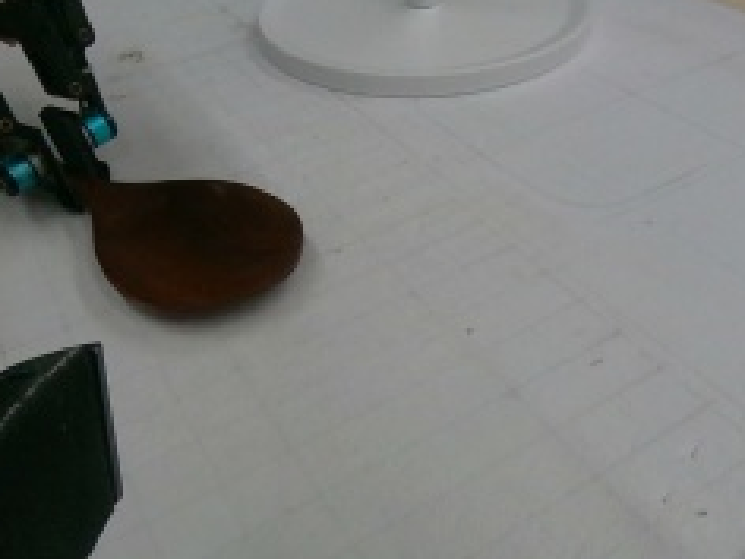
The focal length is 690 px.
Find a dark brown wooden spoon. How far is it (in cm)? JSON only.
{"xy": [197, 238], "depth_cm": 27.6}
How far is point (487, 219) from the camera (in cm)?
29.0
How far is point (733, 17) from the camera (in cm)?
41.6
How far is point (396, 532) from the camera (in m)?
0.192
